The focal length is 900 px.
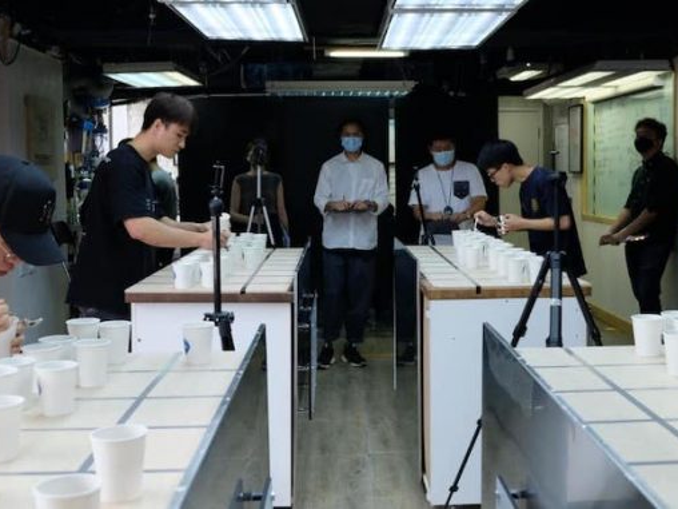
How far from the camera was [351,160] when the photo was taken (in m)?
6.07

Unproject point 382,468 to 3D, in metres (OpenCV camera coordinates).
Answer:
(0.19, 0.95, 4.00)

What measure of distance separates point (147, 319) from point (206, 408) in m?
1.70

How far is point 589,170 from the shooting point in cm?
795

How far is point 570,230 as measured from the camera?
12.6 ft

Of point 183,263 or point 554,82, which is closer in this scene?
point 183,263

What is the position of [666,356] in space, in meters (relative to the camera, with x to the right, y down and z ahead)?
(0.70, 0.22, 1.91)

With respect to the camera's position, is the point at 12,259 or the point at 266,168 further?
the point at 266,168

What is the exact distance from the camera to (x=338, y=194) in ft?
20.0

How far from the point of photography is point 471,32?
4.77 m

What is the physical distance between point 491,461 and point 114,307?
1.76 meters

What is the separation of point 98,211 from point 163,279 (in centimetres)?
43

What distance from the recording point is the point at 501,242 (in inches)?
166

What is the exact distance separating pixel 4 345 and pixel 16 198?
1.07 ft

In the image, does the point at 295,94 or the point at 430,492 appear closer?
the point at 430,492

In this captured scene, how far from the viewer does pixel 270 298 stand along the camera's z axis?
10.9 feet

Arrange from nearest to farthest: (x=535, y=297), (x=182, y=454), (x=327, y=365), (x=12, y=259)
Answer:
(x=182, y=454) → (x=12, y=259) → (x=535, y=297) → (x=327, y=365)

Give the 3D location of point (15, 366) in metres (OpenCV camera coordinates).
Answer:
(-0.60, 0.21, 1.70)

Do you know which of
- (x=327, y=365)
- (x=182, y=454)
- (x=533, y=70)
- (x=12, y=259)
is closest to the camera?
(x=182, y=454)

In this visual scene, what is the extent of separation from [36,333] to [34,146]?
1.20 m

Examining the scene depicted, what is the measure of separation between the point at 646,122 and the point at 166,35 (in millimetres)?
3359

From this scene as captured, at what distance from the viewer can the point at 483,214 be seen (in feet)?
15.9

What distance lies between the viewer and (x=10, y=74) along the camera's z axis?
5.55 m
